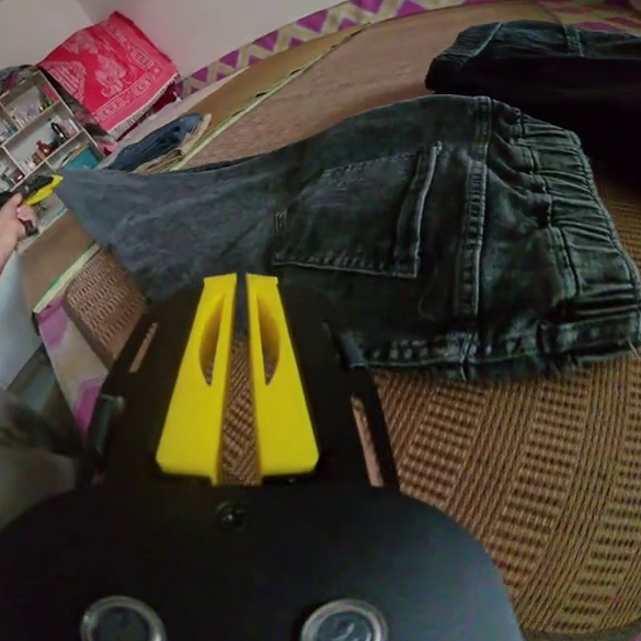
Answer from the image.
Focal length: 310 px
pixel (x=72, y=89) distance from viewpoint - 148.9 cm
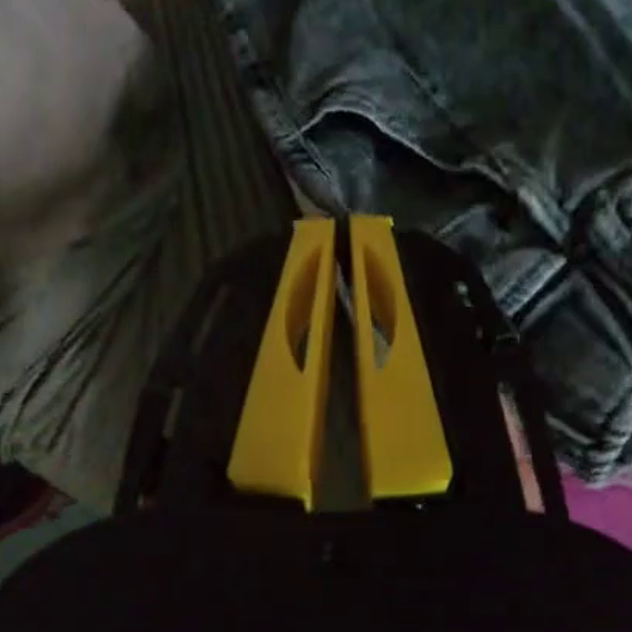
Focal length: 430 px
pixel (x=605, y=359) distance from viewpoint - 18.0 cm
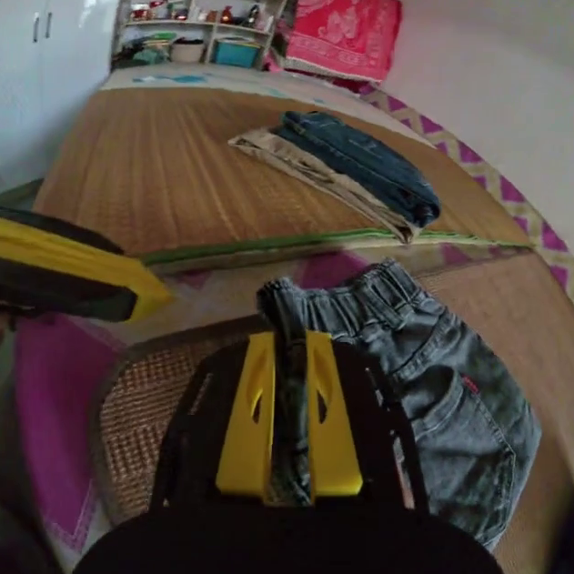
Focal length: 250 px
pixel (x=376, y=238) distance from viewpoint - 39.5 cm
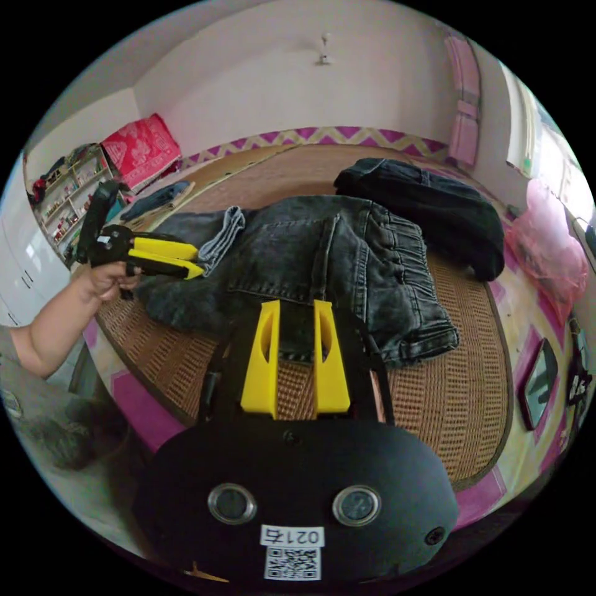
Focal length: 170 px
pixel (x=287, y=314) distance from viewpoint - 21.6 cm
